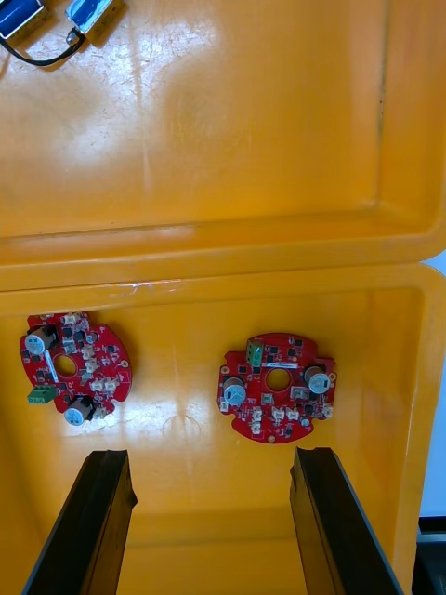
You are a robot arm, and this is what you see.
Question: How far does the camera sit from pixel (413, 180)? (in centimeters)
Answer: 20.3 cm

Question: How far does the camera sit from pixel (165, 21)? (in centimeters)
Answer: 21.4 cm

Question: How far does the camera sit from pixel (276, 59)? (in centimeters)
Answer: 22.0 cm

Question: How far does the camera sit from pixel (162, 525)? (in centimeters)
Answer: 34.4 cm

